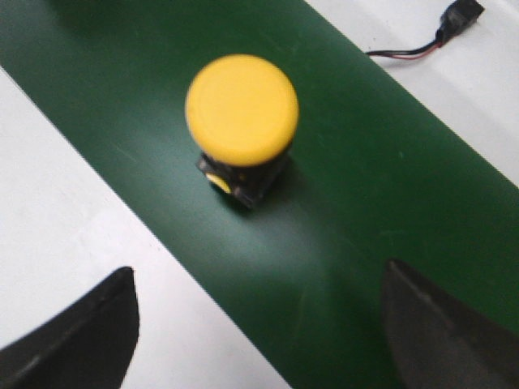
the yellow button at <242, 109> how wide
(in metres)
Roughly 0.03 metres.
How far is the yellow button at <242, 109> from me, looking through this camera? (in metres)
Roughly 0.12 metres.
